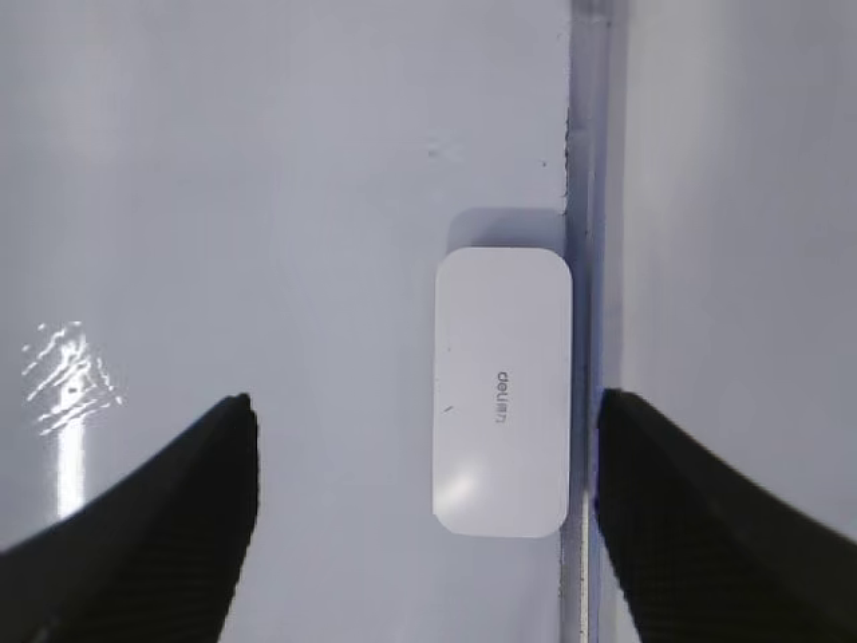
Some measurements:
> Give me the side offset to the eraser at column 502, row 391, measured from the fingertips.
39 mm to the right
> Give me the side offset to the blackboard at column 269, row 201, measured from the fingertips.
73 mm to the left
> how far forward along the tool axis is the eraser at column 502, row 391 relative to the finger tips
160 mm
> How far to go forward till I'm level with the blackboard at column 269, row 201?
219 mm
